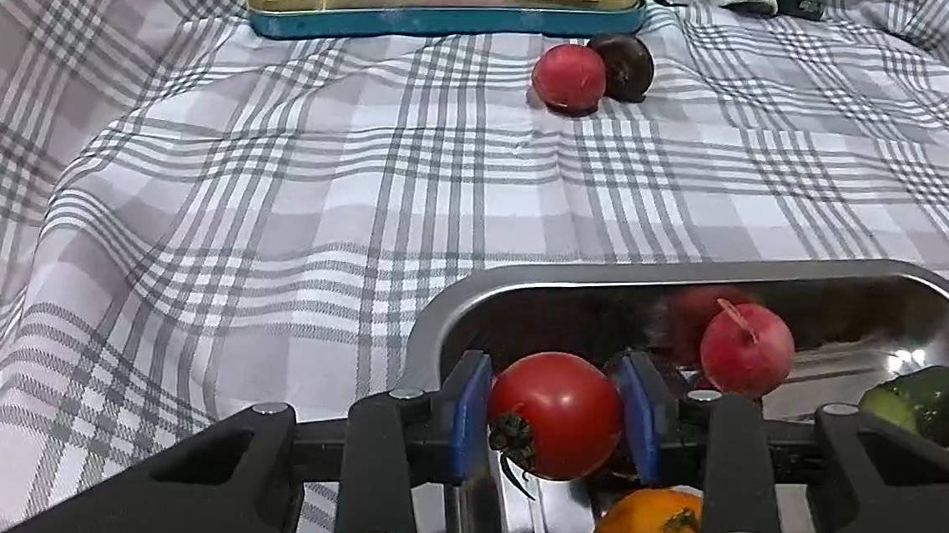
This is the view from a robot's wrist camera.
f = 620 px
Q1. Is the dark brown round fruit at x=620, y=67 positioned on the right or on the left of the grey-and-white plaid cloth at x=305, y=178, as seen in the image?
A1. Right

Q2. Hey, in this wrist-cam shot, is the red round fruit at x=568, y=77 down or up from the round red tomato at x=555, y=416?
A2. Up

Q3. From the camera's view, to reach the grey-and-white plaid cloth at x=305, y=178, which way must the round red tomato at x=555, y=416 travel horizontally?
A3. Left

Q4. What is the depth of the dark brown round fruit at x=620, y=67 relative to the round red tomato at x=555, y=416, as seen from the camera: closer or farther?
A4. Farther

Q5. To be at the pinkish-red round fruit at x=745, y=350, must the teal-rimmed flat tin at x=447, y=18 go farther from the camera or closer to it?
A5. Closer

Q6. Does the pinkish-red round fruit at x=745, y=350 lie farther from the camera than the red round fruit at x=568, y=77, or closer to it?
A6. Closer

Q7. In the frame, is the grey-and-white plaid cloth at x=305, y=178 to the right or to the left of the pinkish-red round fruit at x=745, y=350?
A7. Left

